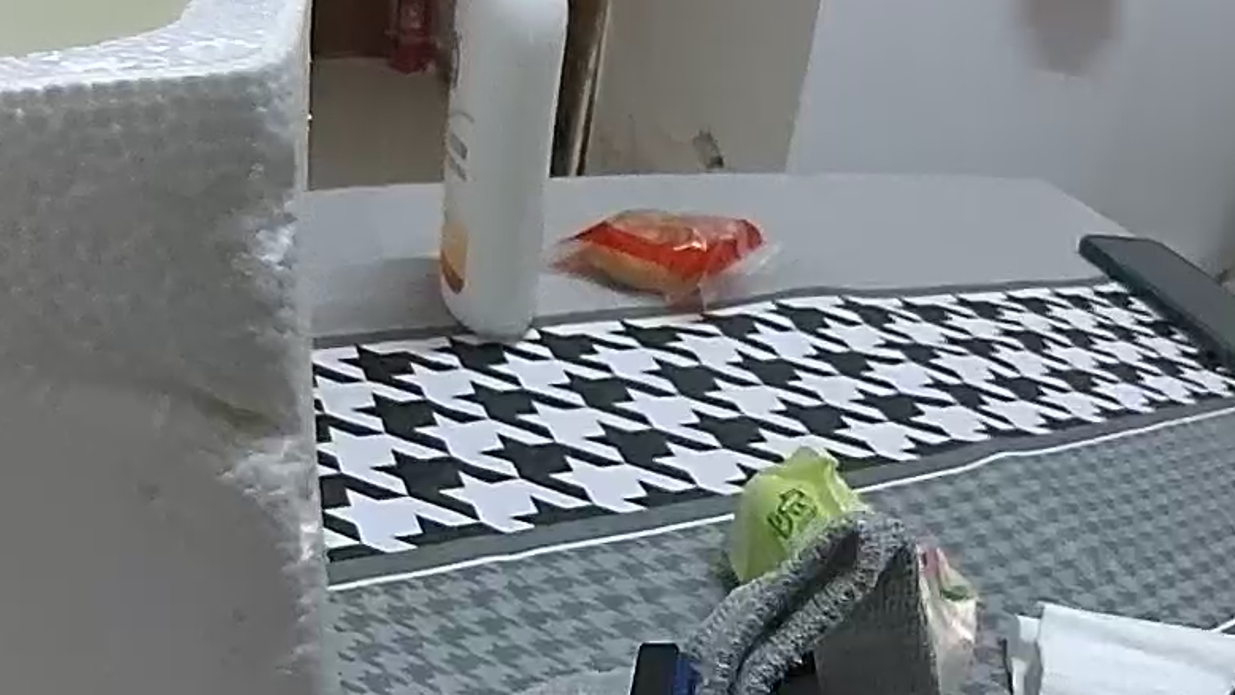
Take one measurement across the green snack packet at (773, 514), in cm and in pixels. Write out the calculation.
True span ≈ 3.7 cm
Endpoints: (728, 547), (838, 469)
Span in pixels = sqrt((838 - 728)^2 + (547 - 469)^2) = 135 px
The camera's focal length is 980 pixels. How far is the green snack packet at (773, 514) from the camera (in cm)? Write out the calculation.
Distance = focal length * true span / span in pixels = 980 * 3.7 / 135 = 26.9 cm
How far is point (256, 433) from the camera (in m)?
0.120
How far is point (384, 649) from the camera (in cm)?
23.4
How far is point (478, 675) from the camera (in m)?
0.233
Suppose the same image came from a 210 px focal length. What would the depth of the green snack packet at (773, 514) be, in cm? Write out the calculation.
Distance = focal length * true span / span in pixels = 210 * 3.7 / 135 = 5.8 cm
